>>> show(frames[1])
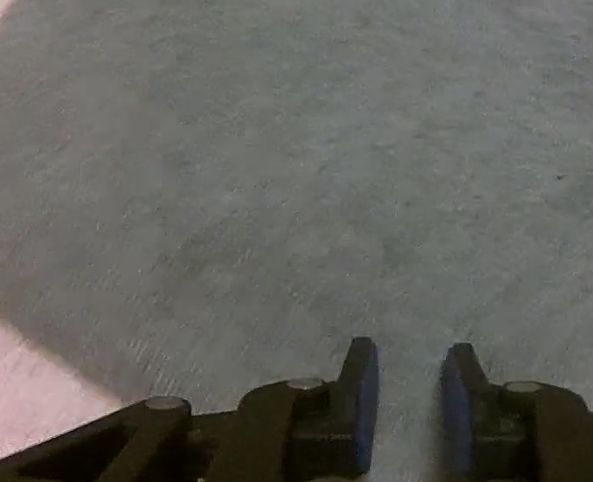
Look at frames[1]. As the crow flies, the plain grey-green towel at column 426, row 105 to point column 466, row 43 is 29mm.
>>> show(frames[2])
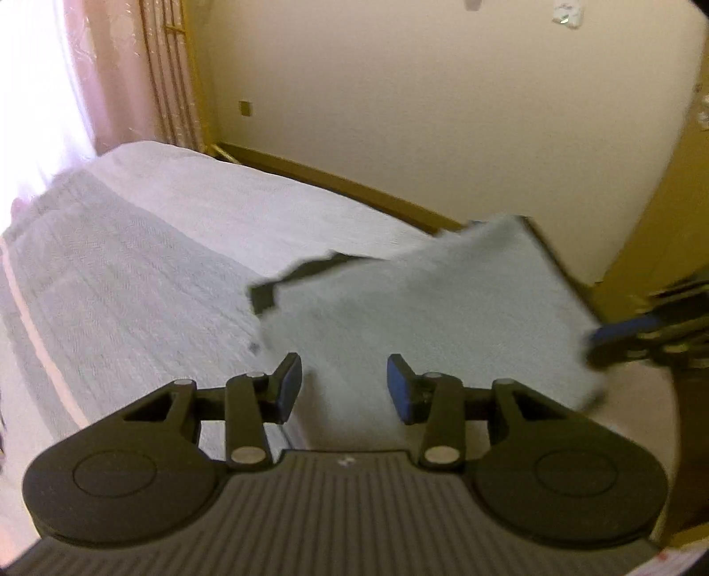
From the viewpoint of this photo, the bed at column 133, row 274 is 379mm away.
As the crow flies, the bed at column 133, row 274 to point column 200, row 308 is 123mm.
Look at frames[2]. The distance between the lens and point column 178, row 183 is 506mm.
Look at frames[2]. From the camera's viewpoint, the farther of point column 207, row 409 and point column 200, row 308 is point column 200, row 308.
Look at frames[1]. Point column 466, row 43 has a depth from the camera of 190mm.
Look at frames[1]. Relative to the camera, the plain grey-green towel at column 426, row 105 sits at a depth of 179mm.
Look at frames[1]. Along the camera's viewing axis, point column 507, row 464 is 94mm out.
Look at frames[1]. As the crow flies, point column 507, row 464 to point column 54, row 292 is 116mm.
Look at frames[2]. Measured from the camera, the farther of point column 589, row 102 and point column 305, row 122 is point column 305, row 122.
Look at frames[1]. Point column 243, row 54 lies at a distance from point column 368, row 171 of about 53mm.
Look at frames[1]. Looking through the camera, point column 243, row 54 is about 185mm away.
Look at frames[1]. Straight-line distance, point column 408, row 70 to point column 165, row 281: 92mm.
